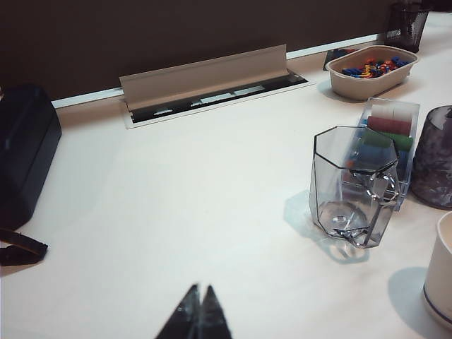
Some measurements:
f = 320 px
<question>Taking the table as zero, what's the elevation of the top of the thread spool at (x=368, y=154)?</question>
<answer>about 8.9 centimeters</answer>
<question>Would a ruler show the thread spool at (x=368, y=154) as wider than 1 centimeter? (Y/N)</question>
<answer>Y</answer>
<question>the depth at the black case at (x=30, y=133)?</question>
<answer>about 44.9 centimeters</answer>
